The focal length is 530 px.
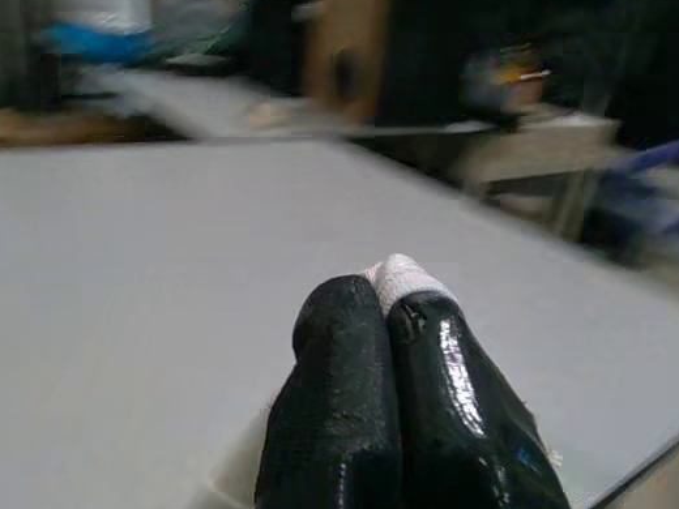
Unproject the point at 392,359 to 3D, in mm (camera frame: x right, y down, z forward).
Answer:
(7, 15, 74)

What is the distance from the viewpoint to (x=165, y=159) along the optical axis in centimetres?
80.4

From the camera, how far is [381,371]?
6.8 centimetres

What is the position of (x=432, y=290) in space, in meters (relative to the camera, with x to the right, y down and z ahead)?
(0.015, 0.006, 0.086)

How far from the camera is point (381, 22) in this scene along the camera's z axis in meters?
0.976

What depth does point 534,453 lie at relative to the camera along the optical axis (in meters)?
0.062

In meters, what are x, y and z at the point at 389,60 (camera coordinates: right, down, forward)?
(0.092, -0.353, 0.982)

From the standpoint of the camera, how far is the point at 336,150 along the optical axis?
2.952ft

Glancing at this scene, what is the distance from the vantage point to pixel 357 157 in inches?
34.69

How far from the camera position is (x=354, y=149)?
2.985ft

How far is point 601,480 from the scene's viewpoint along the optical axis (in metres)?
0.308

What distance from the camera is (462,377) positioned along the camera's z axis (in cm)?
6.6
